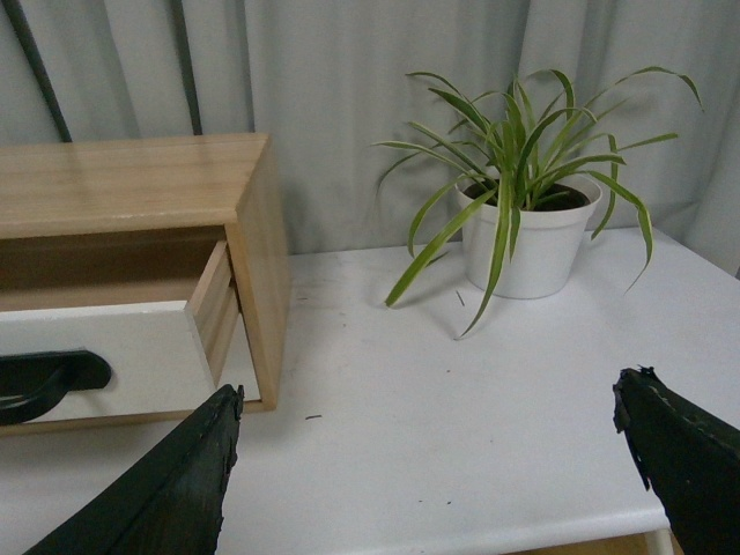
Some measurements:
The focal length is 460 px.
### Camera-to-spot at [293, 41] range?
564 millimeters

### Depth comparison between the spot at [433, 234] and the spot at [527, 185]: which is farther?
the spot at [433, 234]

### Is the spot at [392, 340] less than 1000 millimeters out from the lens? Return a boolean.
true

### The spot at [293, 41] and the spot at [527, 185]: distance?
343 millimeters

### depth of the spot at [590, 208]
551 millimeters

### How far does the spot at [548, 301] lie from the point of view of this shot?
606 millimeters

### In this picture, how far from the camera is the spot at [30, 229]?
332 millimeters

